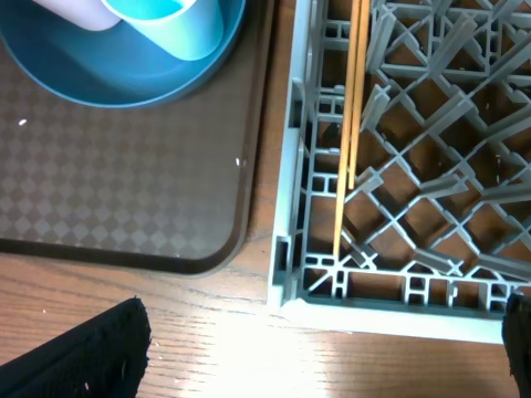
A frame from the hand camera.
After spinning the image a full circle, would the cup at (x=180, y=23) lie right or left of centre?

left

If a pan meant to centre the brown tray at (x=112, y=187) went the wrong way, which edge of the view would the brown tray at (x=112, y=187) drift toward, left or right?

left

